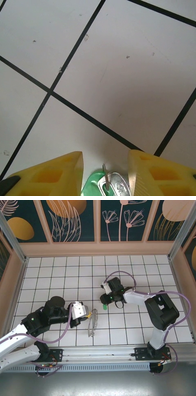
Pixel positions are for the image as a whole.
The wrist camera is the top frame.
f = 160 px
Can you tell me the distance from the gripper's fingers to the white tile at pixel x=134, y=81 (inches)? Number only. 2.4
